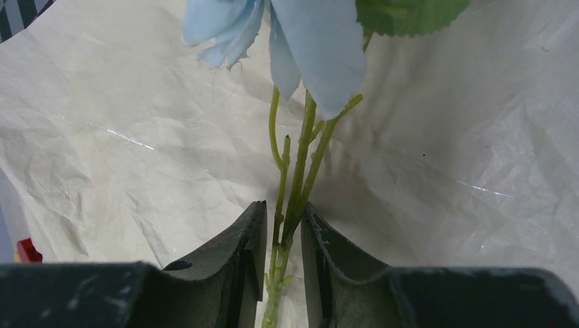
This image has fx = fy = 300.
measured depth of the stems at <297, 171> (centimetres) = 13.3
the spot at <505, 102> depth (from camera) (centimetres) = 9.6
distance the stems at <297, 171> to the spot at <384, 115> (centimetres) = 4.4
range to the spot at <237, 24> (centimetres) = 6.7
